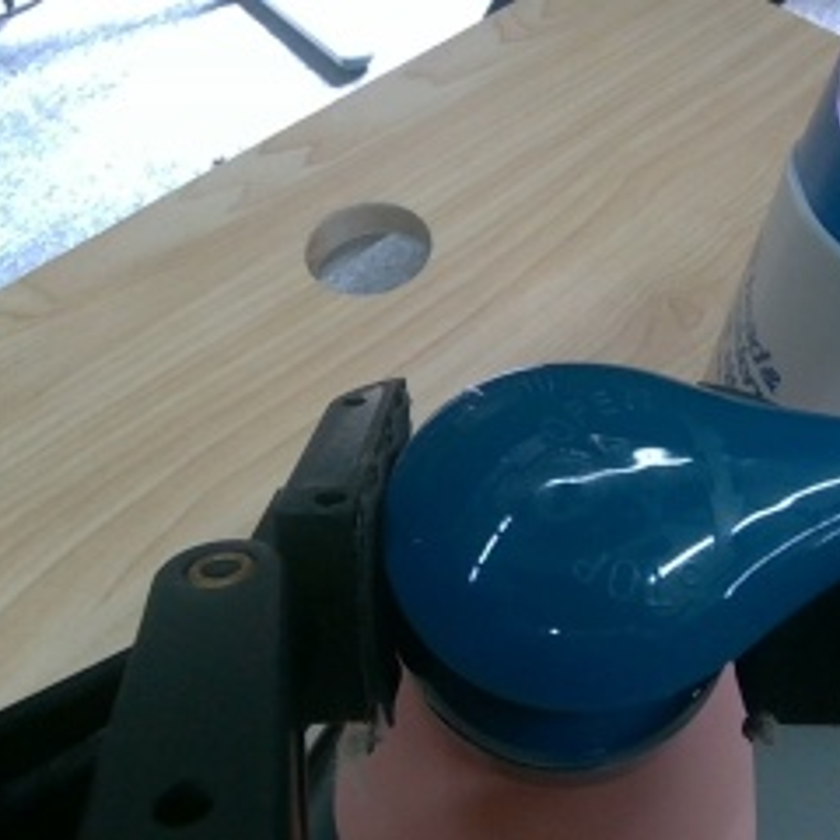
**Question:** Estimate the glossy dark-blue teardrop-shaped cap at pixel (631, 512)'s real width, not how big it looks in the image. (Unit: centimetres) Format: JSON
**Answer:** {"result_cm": 4.8}

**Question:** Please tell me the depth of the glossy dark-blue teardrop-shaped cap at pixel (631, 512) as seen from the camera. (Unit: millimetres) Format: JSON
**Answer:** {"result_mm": 73}

